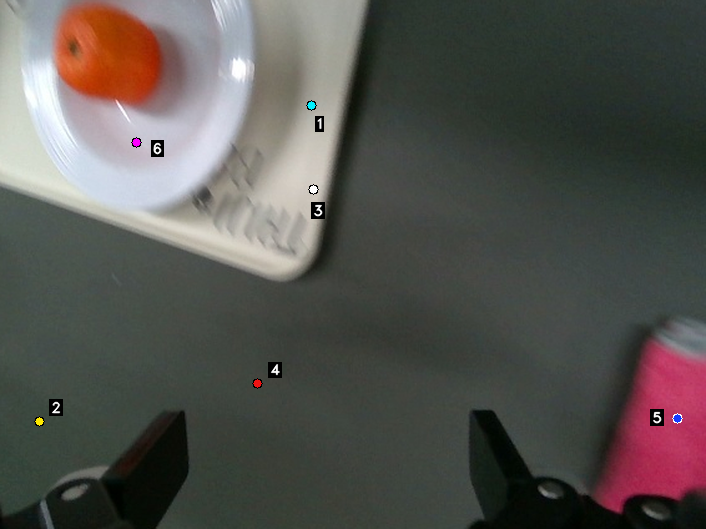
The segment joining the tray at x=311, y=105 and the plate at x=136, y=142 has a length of 16.6 centimetres.
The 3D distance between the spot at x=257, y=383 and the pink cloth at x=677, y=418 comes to 28.1 centimetres.
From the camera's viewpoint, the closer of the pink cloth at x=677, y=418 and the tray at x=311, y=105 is the pink cloth.
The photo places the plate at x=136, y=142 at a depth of 40.0 centimetres.
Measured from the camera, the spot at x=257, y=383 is 38.5 centimetres away.
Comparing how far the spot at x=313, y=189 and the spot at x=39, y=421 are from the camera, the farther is the spot at x=39, y=421.
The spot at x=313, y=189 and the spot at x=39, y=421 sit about 40.1 centimetres from each other.
